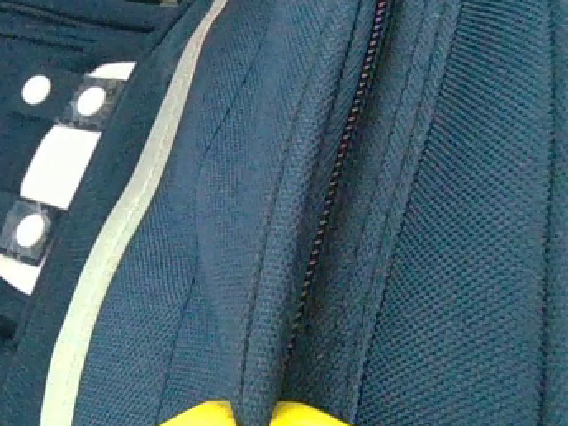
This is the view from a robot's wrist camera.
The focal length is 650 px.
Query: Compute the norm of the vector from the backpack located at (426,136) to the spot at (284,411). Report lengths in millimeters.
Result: 47 millimeters
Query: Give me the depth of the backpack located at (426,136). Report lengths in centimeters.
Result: 10.3 centimeters
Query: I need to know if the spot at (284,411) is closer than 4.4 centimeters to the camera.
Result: Nope
